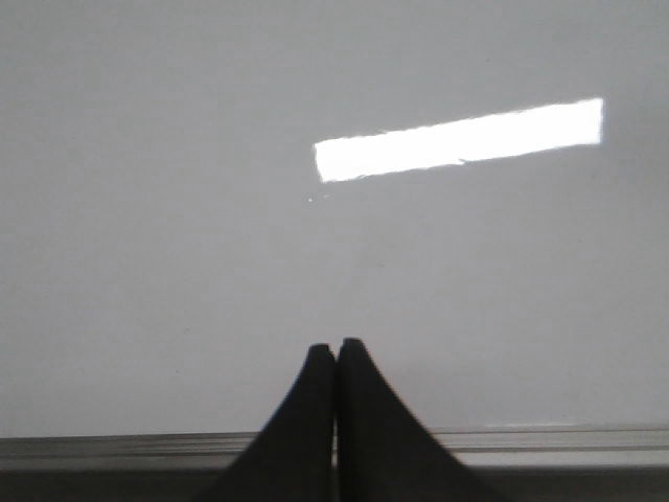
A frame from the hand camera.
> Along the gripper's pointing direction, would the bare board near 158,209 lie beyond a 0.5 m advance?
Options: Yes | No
No
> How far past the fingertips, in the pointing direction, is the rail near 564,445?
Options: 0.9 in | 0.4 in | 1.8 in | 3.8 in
3.8 in
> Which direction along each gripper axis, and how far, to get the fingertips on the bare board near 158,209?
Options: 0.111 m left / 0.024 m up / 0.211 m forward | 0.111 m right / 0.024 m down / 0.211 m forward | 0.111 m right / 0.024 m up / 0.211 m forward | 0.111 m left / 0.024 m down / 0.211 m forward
0.111 m left / 0.024 m down / 0.211 m forward
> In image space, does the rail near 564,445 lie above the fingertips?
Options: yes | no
no
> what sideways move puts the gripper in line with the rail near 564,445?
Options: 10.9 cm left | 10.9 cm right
10.9 cm right
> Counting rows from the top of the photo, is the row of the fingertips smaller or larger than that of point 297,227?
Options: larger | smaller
larger
